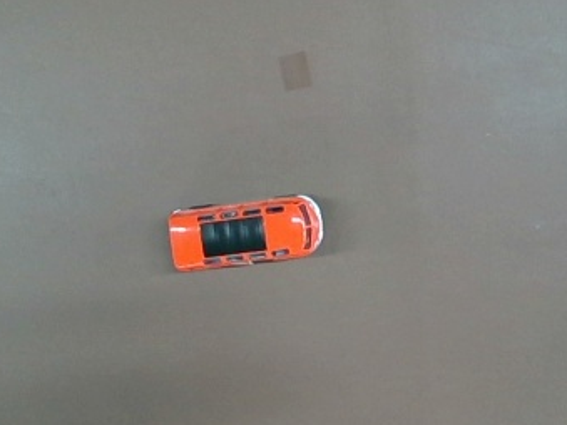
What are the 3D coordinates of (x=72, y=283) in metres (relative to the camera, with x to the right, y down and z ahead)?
(-0.185, 0.063, 0.578)

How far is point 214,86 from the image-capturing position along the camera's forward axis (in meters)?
0.56

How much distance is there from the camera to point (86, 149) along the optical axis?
1.864 ft

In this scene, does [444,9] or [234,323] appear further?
[234,323]

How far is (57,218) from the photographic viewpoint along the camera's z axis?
57.5cm

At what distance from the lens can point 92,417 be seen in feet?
1.92

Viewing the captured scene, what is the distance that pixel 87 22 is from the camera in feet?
1.84

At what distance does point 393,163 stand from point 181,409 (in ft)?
0.94

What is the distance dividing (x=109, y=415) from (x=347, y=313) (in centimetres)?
23.3

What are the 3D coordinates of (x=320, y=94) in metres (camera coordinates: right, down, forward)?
(0.031, -0.099, 0.549)

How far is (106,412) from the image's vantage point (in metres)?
0.58

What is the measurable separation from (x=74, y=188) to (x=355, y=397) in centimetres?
30.6

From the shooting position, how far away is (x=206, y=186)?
56.3 centimetres

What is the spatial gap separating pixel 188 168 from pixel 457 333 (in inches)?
10.77

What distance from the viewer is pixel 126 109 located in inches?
22.16

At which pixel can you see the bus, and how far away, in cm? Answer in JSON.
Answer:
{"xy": [248, 236], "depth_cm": 51.1}
